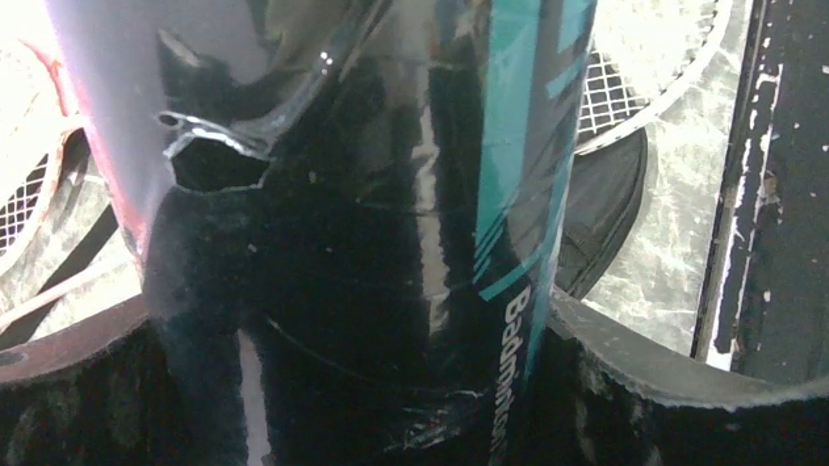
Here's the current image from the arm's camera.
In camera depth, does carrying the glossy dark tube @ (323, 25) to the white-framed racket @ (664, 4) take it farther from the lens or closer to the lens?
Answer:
farther
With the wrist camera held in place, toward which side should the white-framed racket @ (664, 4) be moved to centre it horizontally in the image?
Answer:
left
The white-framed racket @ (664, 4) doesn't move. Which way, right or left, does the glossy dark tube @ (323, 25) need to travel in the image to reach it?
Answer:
right
